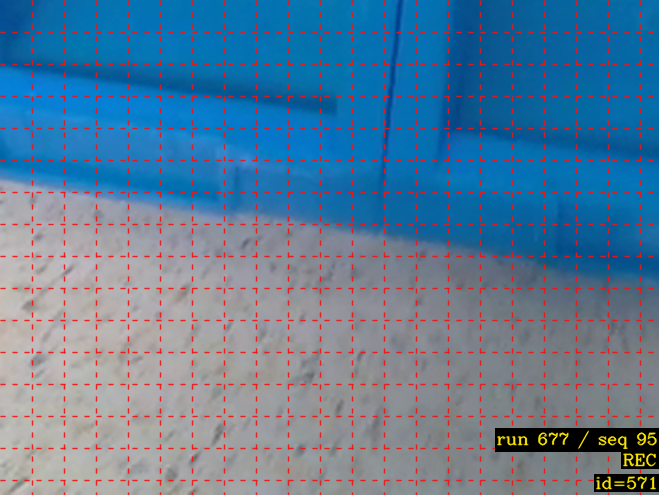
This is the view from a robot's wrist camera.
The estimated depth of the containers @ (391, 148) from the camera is 9.4 inches.
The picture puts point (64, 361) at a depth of 10.9 inches.
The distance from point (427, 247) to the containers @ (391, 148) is 2.4 inches.
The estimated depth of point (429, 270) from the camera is 11.3 inches.
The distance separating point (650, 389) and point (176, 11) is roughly 7.7 inches.
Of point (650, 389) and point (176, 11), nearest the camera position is point (650, 389).
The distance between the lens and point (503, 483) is 10.1 inches.
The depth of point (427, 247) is 11.5 inches.
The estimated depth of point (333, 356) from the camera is 10.8 inches.
